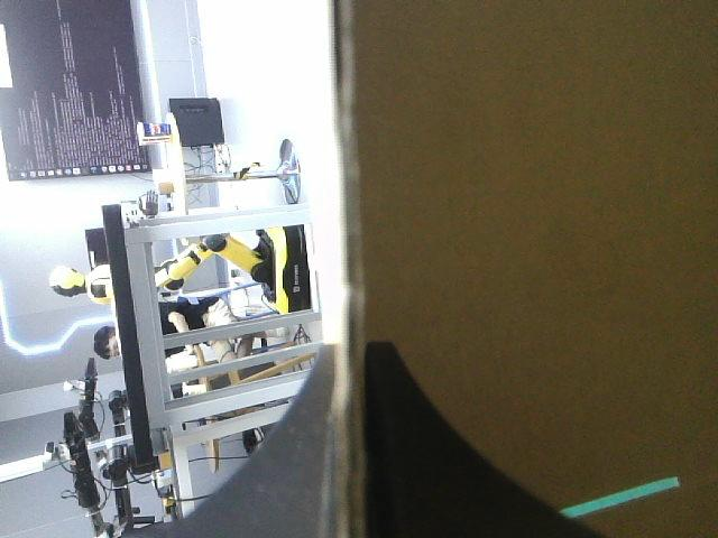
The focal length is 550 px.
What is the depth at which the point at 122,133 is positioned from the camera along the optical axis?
4.483m

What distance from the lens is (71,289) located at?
401.3cm

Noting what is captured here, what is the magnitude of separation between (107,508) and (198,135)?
297.0cm

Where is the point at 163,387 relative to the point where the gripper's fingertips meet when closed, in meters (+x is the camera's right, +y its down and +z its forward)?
(-0.711, 0.511, 1.953)

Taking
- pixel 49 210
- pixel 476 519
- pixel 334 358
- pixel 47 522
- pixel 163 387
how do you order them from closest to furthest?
1. pixel 476 519
2. pixel 334 358
3. pixel 163 387
4. pixel 47 522
5. pixel 49 210

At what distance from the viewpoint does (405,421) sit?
8.5 cm

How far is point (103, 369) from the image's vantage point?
11.375 ft

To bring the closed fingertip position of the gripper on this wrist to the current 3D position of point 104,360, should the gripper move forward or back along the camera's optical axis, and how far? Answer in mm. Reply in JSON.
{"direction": "forward", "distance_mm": 3411}

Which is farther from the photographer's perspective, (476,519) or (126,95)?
(126,95)

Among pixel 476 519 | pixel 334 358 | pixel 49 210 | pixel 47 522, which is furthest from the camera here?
pixel 49 210

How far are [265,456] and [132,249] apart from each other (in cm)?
212.2

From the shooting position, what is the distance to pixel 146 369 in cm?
204.0

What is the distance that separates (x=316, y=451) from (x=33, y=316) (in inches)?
194.49

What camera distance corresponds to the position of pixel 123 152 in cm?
451.1

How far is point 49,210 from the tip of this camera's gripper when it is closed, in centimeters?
481.0

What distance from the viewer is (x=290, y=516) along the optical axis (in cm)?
6.2

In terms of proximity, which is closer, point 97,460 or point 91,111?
point 97,460

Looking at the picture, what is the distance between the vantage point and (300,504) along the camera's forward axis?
2.53 inches

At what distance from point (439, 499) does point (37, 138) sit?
16.183 feet

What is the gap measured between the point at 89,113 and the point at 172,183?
37.51 inches

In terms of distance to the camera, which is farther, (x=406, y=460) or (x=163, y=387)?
(x=163, y=387)

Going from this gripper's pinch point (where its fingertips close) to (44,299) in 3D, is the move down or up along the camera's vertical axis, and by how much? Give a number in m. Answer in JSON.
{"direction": "down", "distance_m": 0.422}

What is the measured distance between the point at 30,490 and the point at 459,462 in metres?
4.012

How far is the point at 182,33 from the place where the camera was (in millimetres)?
4480

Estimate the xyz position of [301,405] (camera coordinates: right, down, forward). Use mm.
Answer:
(-9, 27, 91)

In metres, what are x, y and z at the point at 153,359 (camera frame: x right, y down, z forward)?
(-0.737, 0.433, 2.045)

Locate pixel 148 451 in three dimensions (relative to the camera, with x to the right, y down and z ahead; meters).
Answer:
(-0.759, 0.776, 2.067)
